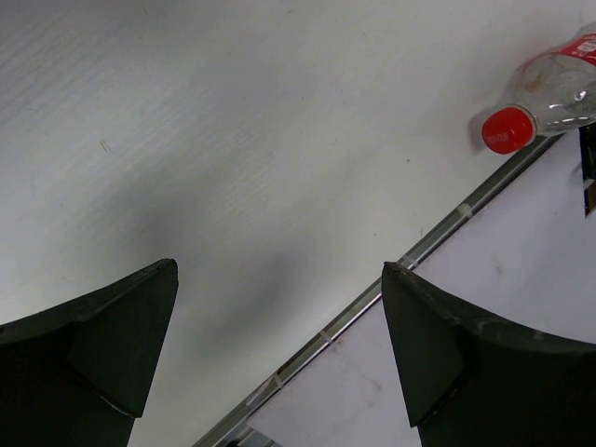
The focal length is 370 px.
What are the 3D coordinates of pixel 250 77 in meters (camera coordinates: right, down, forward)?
(-0.023, -0.084, 0.206)

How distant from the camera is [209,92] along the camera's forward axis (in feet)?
0.66

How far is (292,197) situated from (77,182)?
12.5 centimetres

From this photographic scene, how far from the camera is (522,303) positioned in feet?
1.28

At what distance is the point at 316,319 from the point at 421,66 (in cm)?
19.9

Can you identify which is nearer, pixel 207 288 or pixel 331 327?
pixel 207 288

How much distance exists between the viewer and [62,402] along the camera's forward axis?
3.07 inches

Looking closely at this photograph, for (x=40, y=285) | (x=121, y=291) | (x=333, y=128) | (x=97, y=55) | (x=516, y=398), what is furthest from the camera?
(x=333, y=128)

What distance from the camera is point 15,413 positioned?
0.07 meters

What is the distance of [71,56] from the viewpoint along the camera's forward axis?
17.1 centimetres

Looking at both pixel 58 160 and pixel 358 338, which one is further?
pixel 358 338

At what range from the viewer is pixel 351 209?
264 mm

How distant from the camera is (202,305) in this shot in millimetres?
244

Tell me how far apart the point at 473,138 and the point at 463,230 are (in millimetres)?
78

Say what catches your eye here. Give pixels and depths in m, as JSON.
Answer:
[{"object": "red-capped bottle", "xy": [549, 79], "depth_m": 0.252}]

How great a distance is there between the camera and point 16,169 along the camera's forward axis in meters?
0.18

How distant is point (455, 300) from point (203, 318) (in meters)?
0.18

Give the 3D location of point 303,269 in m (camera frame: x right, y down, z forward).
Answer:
(0.009, 0.031, 0.266)
